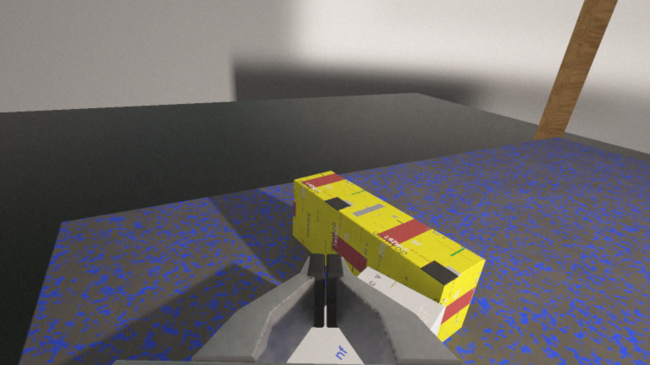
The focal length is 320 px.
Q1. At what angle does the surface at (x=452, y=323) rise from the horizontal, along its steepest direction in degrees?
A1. About 90°

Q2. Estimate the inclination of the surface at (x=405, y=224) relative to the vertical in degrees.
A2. About 90°

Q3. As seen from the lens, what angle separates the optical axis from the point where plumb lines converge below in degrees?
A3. About 65°

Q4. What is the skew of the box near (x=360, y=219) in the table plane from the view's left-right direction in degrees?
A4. About 53°

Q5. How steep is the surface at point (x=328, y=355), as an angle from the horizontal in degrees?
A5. About 0°

